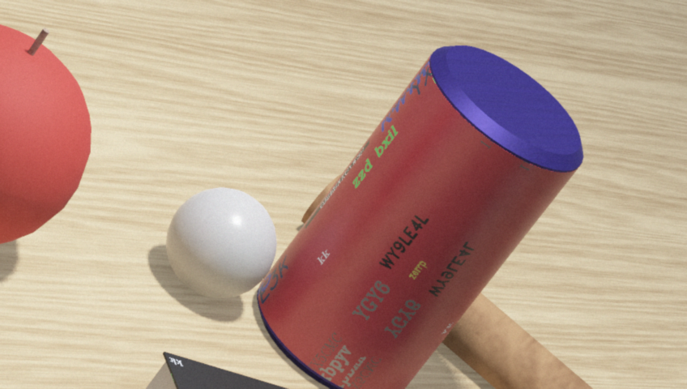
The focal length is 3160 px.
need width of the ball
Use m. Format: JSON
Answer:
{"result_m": 0.039}
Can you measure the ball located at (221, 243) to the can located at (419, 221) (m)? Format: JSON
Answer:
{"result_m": 0.071}
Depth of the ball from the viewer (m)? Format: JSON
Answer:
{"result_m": 1.116}
